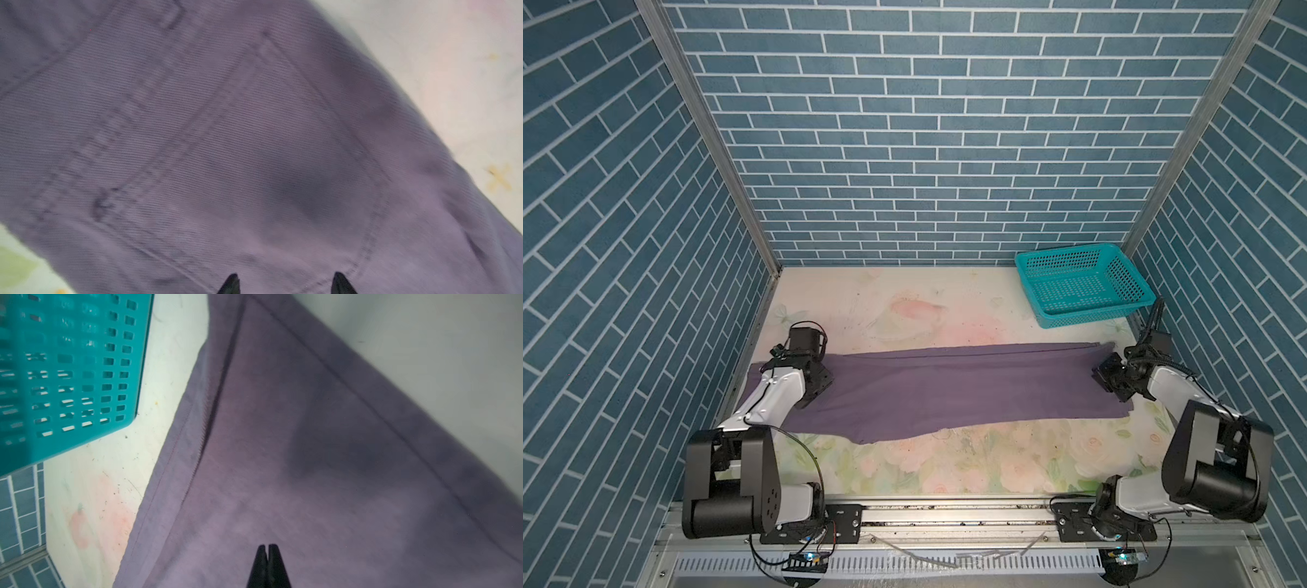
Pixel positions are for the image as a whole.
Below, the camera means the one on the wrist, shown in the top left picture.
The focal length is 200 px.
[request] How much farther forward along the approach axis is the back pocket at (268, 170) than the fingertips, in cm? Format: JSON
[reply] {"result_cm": 5.0}
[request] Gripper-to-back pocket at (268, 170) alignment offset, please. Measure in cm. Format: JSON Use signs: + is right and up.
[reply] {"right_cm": -1.2, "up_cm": 2.1}
